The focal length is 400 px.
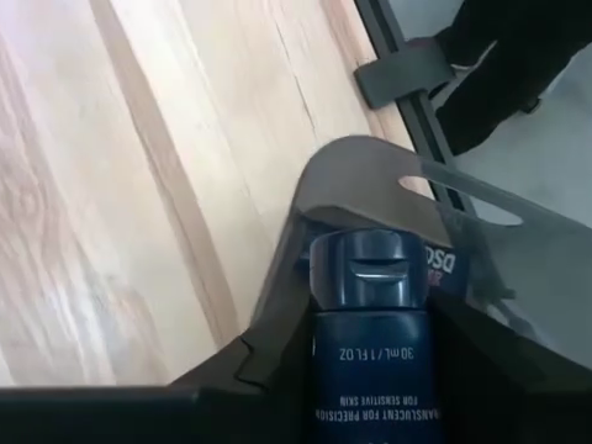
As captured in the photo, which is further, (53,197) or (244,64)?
(244,64)

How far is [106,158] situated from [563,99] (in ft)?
4.156

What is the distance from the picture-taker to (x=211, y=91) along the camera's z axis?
0.229m

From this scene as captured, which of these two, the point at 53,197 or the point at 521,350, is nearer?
the point at 521,350

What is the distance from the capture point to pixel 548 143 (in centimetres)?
105.5

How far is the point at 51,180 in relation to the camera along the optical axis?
0.211m

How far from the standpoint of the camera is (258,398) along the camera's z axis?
5.4 cm

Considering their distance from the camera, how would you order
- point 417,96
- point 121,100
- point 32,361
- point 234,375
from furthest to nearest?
point 417,96
point 121,100
point 32,361
point 234,375

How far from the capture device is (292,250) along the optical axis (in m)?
0.217

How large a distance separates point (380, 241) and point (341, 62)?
0.608ft

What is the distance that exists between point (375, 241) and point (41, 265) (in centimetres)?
18.4

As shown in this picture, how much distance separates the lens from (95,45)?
224 mm

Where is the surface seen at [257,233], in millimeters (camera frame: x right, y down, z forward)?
(-21, 6, 222)

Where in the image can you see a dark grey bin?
(527, 260)

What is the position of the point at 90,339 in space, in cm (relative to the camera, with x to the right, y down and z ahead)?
(-10.0, 5.8, 20.4)

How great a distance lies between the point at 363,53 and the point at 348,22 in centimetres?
2.2

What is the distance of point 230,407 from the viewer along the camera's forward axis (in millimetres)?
43

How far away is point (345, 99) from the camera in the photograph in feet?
0.791

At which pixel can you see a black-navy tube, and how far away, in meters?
(369, 333), 0.083 meters
